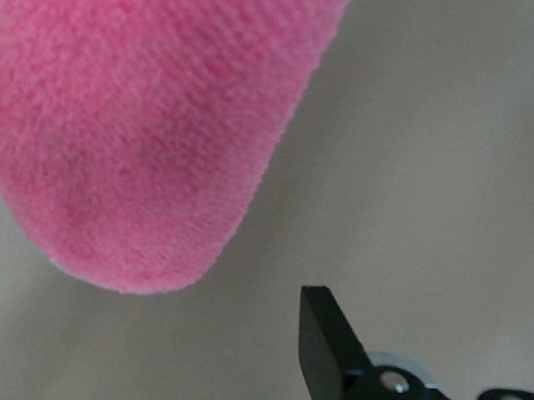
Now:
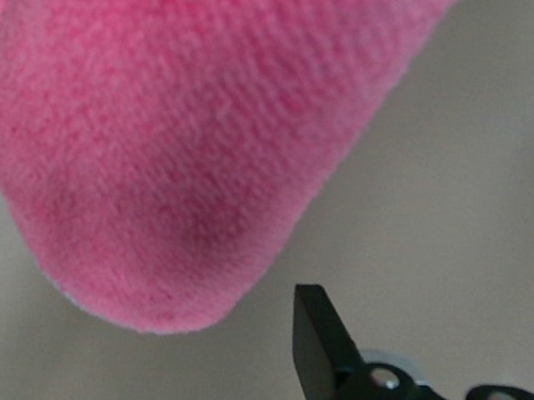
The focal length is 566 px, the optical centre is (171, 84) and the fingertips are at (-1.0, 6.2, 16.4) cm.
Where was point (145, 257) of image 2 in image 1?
[115, 219]
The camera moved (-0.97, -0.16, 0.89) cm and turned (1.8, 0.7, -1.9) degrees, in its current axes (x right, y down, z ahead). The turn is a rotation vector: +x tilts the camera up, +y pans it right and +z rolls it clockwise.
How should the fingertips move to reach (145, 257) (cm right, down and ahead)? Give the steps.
Same point in image 1: (115, 219)
Lens distortion: small
With the camera's turn undone = (115, 219) rotated by (-1.8, -0.7, 1.9) degrees = (103, 236)
Shift in x = 103 - 145 = -42 px
Pixels from centre = 103 - 171 = -68 px
Depth = (focal length · move right - pixels from centre · move ahead) / shift = (566 · (-0.97) - (-68) · 0.89) / (-42) = (-549.02 - (-60.52)) / (-42) = -488.5 / (-42) = 11.6 cm
Right of the camera = (x - centre x) · depth / focal length = (145 - 171) · 11.6 / 566 = -0.5 cm
Down from the camera = (y - centre y) · depth / focal length = (257 - 84) · 11.6 / 566 = 3.5 cm
From the fingertips = (right, down, depth) - fingertips = (-0.5, 3.5, 11.6) - (-1.0, 6.2, 16.4) = (0.5, -2.7, -4.8) cm
Between the fingers? no
